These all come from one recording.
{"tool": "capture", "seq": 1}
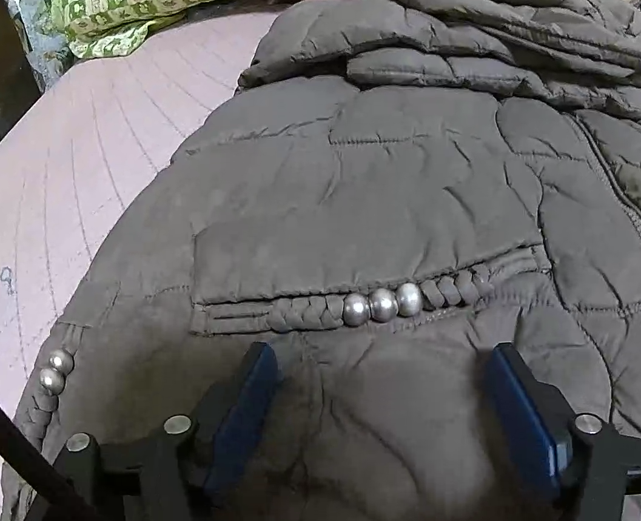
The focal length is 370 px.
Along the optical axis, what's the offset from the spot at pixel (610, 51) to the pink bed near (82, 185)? Roughly 9 cm farther from the camera.
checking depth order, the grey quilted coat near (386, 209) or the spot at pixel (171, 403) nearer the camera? The spot at pixel (171, 403), by the look of it.
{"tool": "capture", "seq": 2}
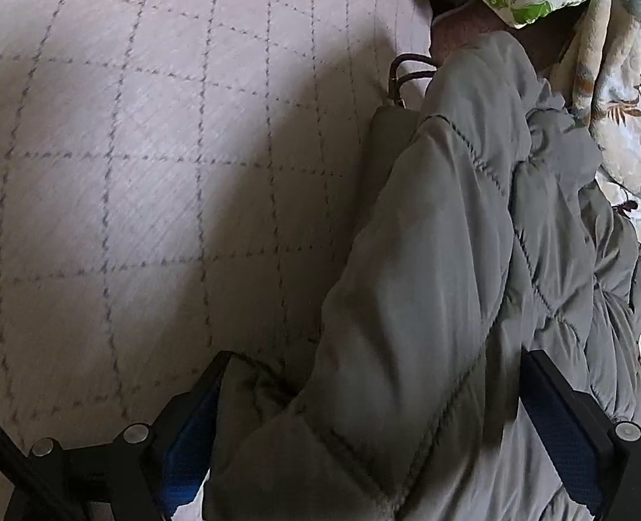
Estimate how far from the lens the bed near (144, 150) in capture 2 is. About 11 cm from the camera.
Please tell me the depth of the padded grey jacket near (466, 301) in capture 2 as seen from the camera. Estimated at 9 cm.
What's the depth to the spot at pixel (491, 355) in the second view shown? The depth is 9 cm.
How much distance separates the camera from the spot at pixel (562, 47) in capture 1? Estimated at 18 cm.
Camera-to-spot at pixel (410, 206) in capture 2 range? 9 cm.
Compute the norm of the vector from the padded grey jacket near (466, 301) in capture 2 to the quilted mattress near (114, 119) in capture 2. Looks like 12 cm.
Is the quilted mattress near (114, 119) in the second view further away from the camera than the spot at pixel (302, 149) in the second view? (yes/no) no
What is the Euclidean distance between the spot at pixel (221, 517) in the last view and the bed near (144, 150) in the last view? The distance is about 11 cm.
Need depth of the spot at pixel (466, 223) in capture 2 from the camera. It's roughly 10 cm from the lens.
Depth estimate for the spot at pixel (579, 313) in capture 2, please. Roughly 13 cm from the viewpoint.
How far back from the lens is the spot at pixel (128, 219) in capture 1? It's roughly 17 cm from the lens.
